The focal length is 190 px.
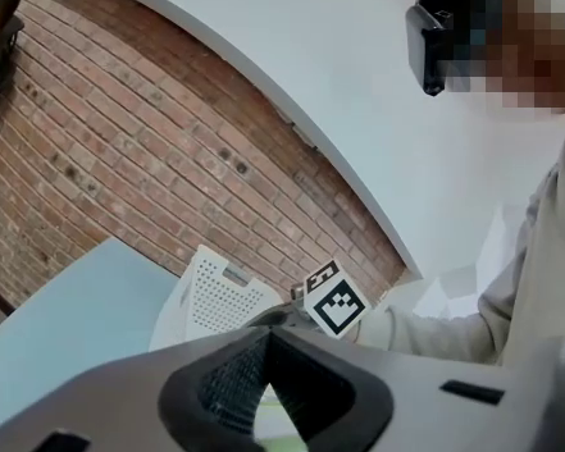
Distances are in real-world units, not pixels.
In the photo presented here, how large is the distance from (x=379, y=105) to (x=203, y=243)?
79.0 centimetres

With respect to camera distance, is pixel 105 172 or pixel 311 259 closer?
pixel 105 172

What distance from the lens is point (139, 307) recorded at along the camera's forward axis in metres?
0.381

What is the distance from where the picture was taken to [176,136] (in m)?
0.524

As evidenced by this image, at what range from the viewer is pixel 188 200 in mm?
582

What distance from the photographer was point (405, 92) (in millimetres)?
624

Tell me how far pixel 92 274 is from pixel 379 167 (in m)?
0.926

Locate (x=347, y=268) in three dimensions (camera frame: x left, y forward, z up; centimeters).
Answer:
(-31.3, 89.0, -20.0)

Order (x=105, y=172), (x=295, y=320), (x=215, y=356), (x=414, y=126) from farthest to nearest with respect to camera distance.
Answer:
(x=414, y=126) > (x=105, y=172) > (x=295, y=320) > (x=215, y=356)

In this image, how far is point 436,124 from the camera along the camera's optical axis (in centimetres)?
72.4

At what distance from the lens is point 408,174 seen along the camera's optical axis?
2.331ft

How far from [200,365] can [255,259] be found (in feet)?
2.179

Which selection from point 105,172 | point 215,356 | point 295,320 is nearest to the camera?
point 215,356

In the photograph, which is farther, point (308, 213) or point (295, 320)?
point (308, 213)

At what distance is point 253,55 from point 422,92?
0.732 metres

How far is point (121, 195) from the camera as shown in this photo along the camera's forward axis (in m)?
0.497

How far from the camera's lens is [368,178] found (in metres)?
0.643

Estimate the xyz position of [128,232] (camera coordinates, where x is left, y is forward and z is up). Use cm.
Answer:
(50.4, 52.8, -1.7)

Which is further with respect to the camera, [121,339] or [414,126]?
[414,126]

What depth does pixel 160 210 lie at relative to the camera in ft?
1.821

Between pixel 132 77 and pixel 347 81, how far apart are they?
68.4 centimetres

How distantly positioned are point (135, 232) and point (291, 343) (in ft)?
2.183

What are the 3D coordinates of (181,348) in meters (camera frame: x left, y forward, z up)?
(0.043, 0.067, -0.052)
